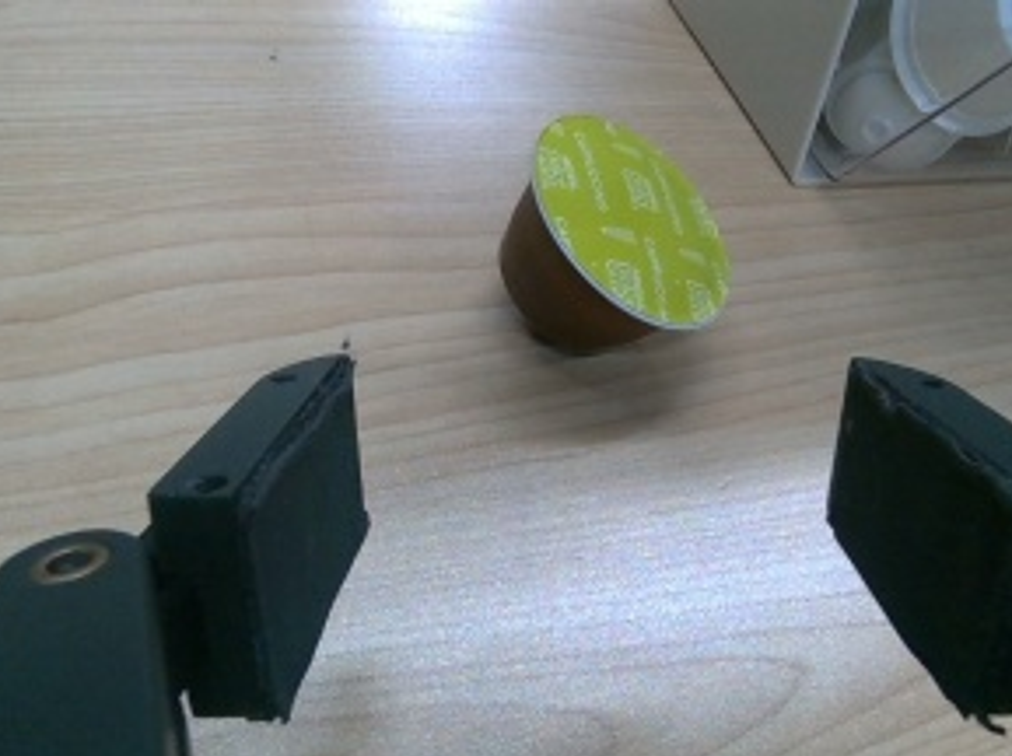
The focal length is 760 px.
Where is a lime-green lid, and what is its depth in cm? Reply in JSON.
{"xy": [625, 211], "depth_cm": 15.9}
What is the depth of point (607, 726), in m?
0.135
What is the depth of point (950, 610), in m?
0.082
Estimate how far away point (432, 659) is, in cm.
13.6
